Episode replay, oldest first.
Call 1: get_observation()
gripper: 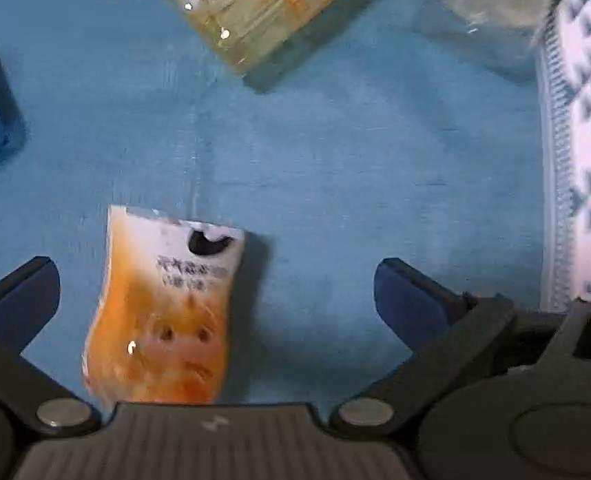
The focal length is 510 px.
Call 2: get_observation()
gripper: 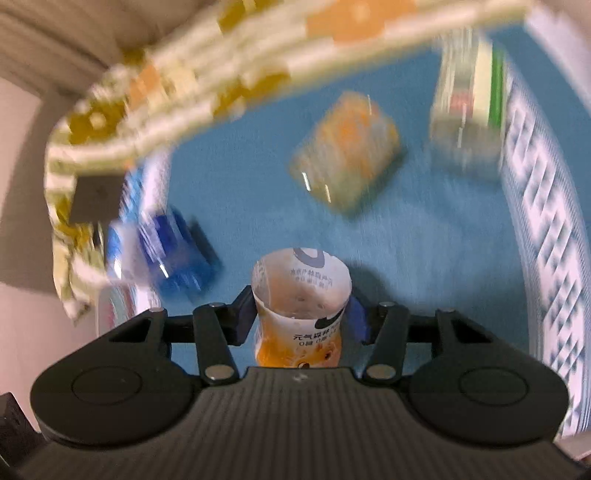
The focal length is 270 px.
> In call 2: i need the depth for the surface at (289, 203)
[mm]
263 mm.
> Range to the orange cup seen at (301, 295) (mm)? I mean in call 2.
147 mm.
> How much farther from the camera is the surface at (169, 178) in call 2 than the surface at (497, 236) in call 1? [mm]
157 mm.
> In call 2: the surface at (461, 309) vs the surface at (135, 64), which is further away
The surface at (135, 64).
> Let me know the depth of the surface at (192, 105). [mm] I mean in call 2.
699 mm.
